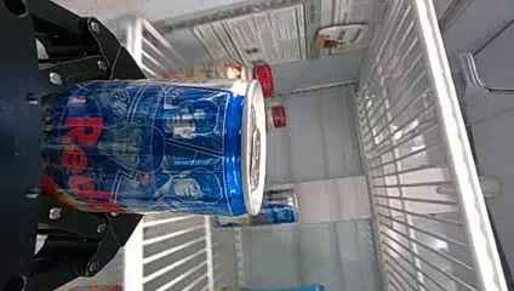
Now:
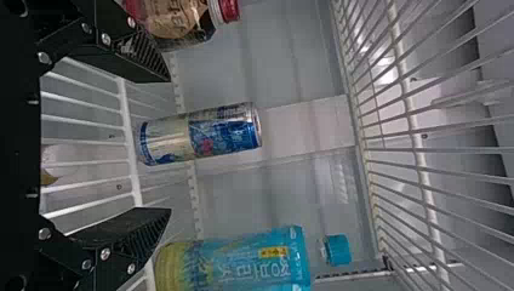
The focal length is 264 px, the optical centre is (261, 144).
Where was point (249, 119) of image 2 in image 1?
[290, 202]
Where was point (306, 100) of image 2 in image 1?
[332, 177]
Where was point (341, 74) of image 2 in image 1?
[361, 158]
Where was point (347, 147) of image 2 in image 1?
[365, 219]
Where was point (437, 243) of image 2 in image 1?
out of view
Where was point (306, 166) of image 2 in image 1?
[331, 231]
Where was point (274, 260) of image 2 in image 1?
out of view
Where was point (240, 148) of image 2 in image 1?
[282, 222]
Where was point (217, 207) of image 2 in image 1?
[256, 259]
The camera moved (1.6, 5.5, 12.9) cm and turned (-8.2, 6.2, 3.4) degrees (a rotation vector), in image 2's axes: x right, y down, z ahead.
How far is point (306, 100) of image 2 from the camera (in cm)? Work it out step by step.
In image 1: (332, 177)
Lens distortion: small
With the camera's turn undone = (332, 177) rotated by (8.2, -6.2, -3.4) degrees = (302, 135)
Parallax in y = 135 - 100 = 35 px
Pixels from centre = 135 - 144 = -9 px
Depth = (focal length * move down - pixels from centre * move ahead) / parallax = (264 * 5.5 - (-9) * 12.9) / 35 = (1452 - (-116.1)) / 35 = 1568.1 / 35 = 44.8 cm
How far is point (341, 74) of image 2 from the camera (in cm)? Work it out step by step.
In image 1: (361, 158)
Lens distortion: small
With the camera's turn undone = (361, 158) rotated by (8.2, -6.2, -3.4) degrees = (329, 115)
Parallax in y = 115 - 74 = 41 px
Pixels from centre = 115 - 144 = -29 px
Depth = (focal length * move down - pixels from centre * move ahead) / parallax = (264 * 5.5 - (-29) * 12.9) / 41 = (1452 - (-374.1)) / 41 = 1826.1 / 41 = 44.5 cm
